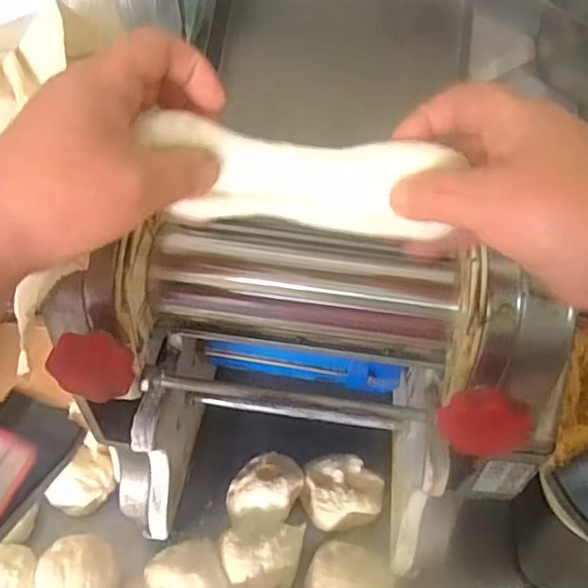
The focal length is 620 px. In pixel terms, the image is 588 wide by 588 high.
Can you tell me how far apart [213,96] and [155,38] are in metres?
0.038

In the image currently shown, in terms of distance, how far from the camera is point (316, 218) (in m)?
0.292

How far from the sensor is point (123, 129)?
0.251 metres

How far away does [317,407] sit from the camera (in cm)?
54.8

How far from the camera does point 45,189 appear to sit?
22.6 centimetres

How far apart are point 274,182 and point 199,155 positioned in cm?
3.7

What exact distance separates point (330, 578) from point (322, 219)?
36.8 cm

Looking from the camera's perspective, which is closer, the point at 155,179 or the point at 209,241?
the point at 155,179

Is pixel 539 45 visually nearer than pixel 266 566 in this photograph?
No

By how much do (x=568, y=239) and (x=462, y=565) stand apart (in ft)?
1.540

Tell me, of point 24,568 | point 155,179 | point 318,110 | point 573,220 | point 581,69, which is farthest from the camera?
point 581,69

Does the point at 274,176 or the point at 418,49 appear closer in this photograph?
the point at 274,176

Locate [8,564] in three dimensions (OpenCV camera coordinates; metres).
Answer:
(-0.237, 0.224, 0.514)

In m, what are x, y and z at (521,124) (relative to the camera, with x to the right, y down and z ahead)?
(0.091, -0.068, 0.248)

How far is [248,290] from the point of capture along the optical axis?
40.8 centimetres

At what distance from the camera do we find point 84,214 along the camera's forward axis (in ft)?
0.764

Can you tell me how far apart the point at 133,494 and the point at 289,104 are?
347 millimetres

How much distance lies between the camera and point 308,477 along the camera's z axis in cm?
60.3

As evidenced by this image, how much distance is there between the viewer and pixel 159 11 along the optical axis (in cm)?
45.6

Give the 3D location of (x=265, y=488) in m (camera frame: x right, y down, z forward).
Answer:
(-0.027, 0.181, 0.578)

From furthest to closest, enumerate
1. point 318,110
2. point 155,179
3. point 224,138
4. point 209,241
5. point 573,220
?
point 318,110 → point 209,241 → point 224,138 → point 155,179 → point 573,220

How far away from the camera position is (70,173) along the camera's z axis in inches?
9.00
